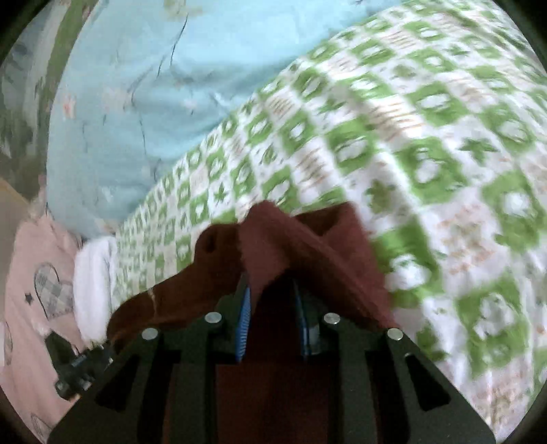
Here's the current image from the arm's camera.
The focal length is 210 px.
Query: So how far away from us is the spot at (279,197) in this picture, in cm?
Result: 16.2 cm.
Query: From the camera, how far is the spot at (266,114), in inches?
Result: 7.7 in.
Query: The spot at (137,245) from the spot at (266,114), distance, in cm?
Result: 35.9 cm.
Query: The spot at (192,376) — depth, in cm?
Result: 4.9 cm.
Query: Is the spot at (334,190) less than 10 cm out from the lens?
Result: No.
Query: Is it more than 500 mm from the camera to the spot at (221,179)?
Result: No.
